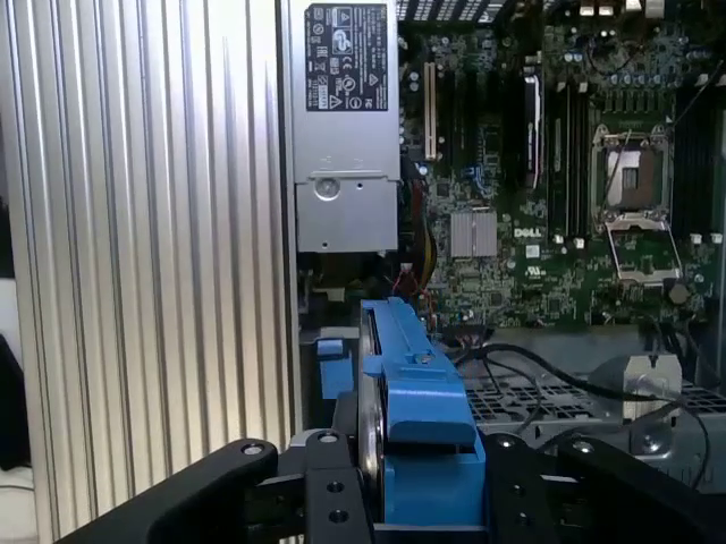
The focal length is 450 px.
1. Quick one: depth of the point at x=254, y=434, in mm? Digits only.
460
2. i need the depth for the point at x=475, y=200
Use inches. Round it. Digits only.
17
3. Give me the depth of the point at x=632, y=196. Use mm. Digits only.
428
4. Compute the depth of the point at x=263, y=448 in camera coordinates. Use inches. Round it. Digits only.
4
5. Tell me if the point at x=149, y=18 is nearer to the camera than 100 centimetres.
Yes.
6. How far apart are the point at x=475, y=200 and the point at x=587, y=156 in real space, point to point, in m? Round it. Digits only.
0.11
